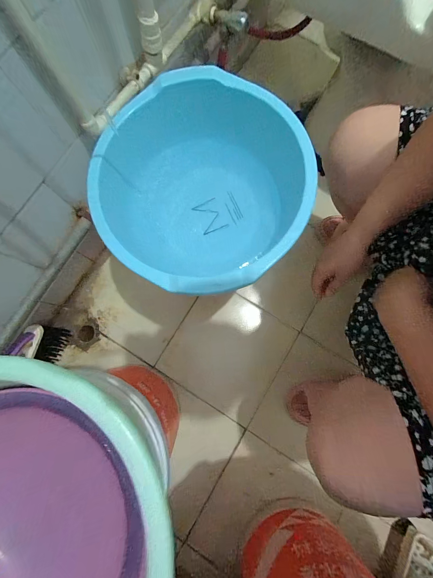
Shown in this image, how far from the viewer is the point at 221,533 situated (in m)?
0.58

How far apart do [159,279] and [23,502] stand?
0.851ft

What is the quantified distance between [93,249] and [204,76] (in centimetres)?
49.9

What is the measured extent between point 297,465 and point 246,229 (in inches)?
24.23

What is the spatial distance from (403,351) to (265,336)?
1.344ft

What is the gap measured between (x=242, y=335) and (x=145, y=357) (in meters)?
0.28

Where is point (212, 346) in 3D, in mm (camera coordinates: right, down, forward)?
(-11, 168, 718)

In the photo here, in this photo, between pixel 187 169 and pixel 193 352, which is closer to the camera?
pixel 187 169

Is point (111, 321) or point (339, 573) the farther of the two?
point (111, 321)

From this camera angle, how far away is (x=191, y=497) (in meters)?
0.61

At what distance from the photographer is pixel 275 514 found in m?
0.56

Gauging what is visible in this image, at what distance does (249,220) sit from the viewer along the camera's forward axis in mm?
505

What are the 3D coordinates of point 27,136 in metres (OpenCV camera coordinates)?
(-0.301, -0.243, 0.392)

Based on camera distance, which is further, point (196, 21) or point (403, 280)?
point (196, 21)

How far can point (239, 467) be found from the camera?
2.088 ft

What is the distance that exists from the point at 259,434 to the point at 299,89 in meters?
1.26

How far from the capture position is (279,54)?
853mm

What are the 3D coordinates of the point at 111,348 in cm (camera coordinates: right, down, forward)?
(-29.6, 16.7, 68.9)

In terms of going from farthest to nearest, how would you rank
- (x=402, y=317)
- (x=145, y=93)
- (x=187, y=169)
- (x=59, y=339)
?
(x=59, y=339), (x=187, y=169), (x=145, y=93), (x=402, y=317)

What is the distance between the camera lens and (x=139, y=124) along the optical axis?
42.5 centimetres

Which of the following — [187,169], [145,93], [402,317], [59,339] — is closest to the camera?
[402,317]

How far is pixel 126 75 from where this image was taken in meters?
0.49

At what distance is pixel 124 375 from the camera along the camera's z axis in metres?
0.60
